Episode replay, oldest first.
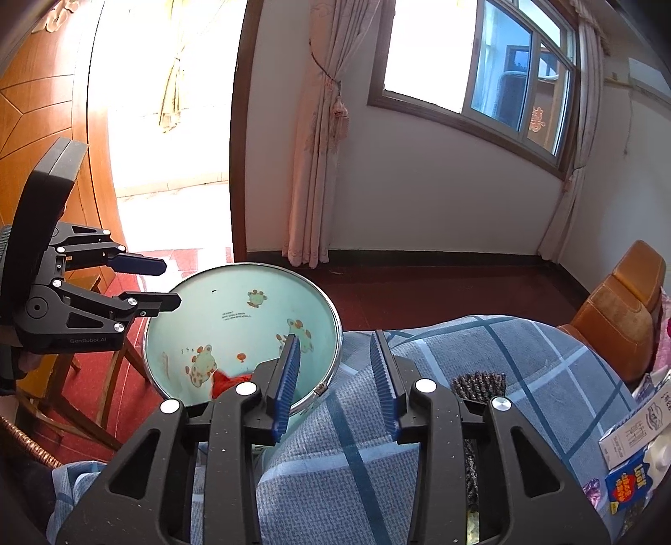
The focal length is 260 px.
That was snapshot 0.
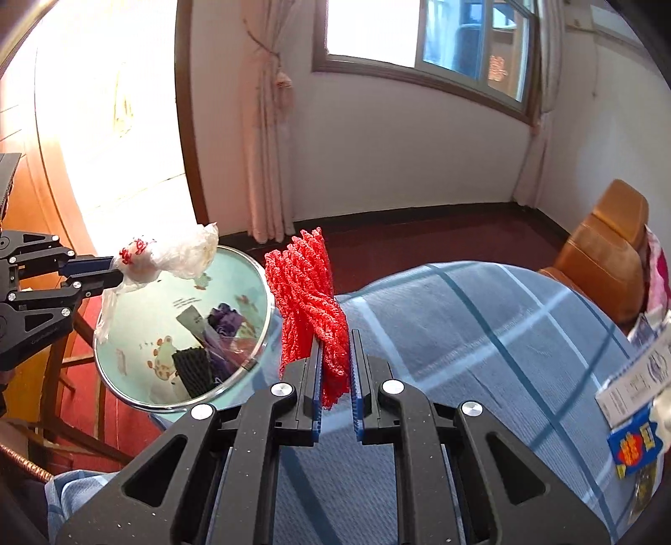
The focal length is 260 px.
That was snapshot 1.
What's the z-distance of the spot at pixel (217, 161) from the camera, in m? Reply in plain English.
The distance from the camera to the spot at pixel (217, 161) is 0.93 meters.

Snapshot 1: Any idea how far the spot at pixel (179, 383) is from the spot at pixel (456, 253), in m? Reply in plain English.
The distance from the spot at pixel (179, 383) to the spot at pixel (456, 253) is 1.49 meters.

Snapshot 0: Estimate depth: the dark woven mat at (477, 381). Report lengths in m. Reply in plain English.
The dark woven mat at (477, 381) sits 0.18 meters from the camera.

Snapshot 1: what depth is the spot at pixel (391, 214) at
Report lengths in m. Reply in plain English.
The camera sees the spot at pixel (391, 214) at a depth of 1.50 meters.

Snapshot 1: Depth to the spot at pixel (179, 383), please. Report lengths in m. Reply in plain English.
The spot at pixel (179, 383) lies at roughly 0.30 meters from the camera.

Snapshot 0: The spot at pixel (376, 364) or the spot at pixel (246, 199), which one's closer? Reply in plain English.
Looking at the spot at pixel (246, 199) and the spot at pixel (376, 364), the camera sits closer to the spot at pixel (376, 364).

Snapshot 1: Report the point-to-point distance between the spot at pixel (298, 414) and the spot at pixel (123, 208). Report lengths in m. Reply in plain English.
Measured in 3D, the distance from the spot at pixel (298, 414) to the spot at pixel (123, 208) is 2.75 meters.

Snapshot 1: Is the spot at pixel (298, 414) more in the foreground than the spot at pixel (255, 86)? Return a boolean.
True

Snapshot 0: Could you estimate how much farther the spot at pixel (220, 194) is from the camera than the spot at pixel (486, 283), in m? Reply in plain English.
From the camera, the spot at pixel (220, 194) is more distant than the spot at pixel (486, 283) by 0.74 meters.

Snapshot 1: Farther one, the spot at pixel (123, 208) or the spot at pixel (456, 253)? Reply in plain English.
Out of the spot at pixel (123, 208) and the spot at pixel (456, 253), the one further from the camera is the spot at pixel (123, 208).

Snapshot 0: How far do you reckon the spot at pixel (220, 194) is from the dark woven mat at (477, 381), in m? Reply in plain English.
The direct distance between the spot at pixel (220, 194) and the dark woven mat at (477, 381) works out to 2.60 meters.

